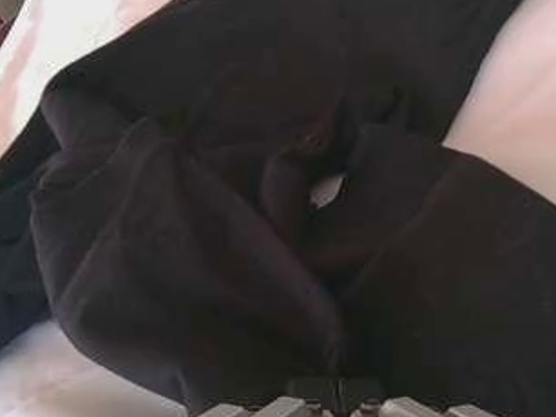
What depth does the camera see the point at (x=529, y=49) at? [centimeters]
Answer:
About 26.1 cm from the camera.
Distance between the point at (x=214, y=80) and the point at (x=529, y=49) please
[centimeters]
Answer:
roughly 18.6 cm
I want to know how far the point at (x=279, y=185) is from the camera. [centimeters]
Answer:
I'd estimate 27.4 cm.
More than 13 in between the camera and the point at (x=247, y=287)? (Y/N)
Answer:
N
